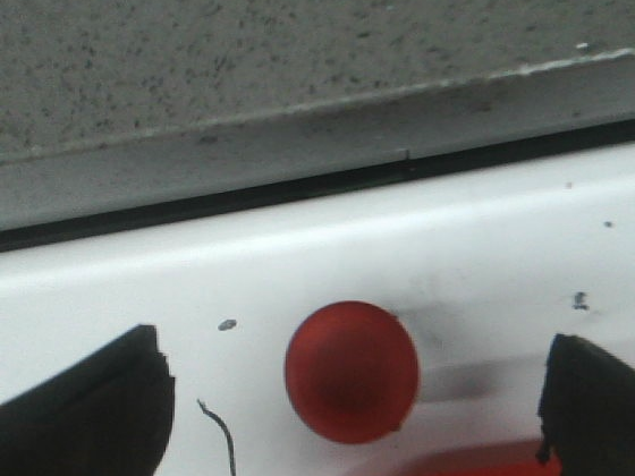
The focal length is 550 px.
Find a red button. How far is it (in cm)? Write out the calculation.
Position in the image: (352, 365)
Edge pixels: (352, 302), (352, 442)
Span in the image = 442 - 302 = 140 px
Physical span ≈ 3.9 cm
Depth = focal length * physical span / span in the image = 550 * 3.9 / 140 = 15.3 cm
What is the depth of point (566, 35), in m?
0.158
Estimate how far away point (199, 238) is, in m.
0.253
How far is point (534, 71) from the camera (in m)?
0.157
